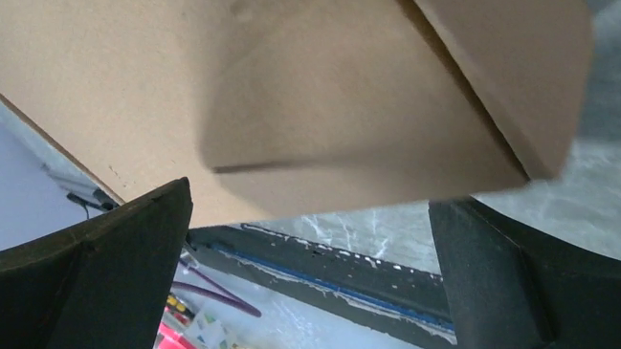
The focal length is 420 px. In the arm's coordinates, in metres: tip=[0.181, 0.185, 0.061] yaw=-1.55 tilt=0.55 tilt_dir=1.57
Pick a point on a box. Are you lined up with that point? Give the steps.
Box: at (323, 60)
Spot straight below the gripper: (311, 187)
Gap right in the picture: about 0.013 m
Gap up in the picture: about 0.071 m
Picture right, in the arm's axes = (cos(yaw), sin(yaw)) = (cos(-1.55), sin(-1.55)) = (0.021, -1.000)
Picture up, in the arm's axes = (-sin(yaw), cos(yaw)) = (1.000, 0.021)
Move = gap right * picture right + gap up * picture up = 0.013 * (0.021, -1.000) + 0.071 * (1.000, 0.021) = (0.071, -0.012) m
Goal = tip + move = (0.181, 0.185) + (0.071, -0.012) = (0.252, 0.173) m
Length of the move = sqrt(0.071^2 + (-0.012)^2) = 0.072 m
Lined up (within 0.02 m)? 0.072 >= 0.02, so no
